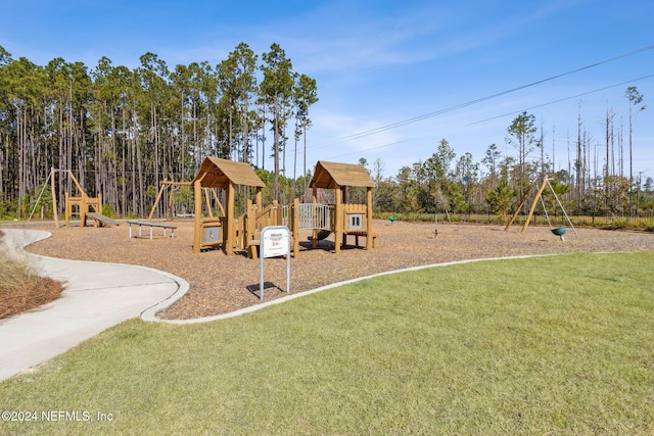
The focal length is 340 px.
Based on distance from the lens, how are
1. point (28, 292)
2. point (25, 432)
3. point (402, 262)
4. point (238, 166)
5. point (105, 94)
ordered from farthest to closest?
point (105, 94), point (238, 166), point (402, 262), point (28, 292), point (25, 432)

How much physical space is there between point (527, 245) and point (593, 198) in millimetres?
23472

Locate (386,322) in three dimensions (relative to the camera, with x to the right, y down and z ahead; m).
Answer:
(0.72, 1.26, 4.09)

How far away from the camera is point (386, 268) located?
7.77m

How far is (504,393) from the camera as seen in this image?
99.7 inches

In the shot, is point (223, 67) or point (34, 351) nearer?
point (34, 351)

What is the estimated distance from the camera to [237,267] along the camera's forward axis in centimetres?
820

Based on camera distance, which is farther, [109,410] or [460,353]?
[460,353]

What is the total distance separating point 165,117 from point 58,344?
4047 cm

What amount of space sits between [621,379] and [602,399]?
0.45 meters

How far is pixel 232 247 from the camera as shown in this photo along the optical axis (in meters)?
10.2

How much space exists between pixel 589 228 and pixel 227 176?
69.8 ft

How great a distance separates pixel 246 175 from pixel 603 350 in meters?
9.56

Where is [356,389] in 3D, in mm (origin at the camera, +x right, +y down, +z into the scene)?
(225, 1328, 2607)

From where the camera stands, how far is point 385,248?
1124 centimetres

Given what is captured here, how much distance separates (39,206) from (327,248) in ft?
103

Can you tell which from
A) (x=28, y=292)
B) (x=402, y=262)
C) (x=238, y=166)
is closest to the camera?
(x=28, y=292)

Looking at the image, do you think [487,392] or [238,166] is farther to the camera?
[238,166]

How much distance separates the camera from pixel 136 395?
2.57m

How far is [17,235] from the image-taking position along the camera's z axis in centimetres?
1422

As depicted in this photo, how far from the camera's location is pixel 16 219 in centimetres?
2784

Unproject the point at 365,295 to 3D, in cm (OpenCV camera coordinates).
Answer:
(60, 122, 530)

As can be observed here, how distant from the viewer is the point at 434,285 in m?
5.82
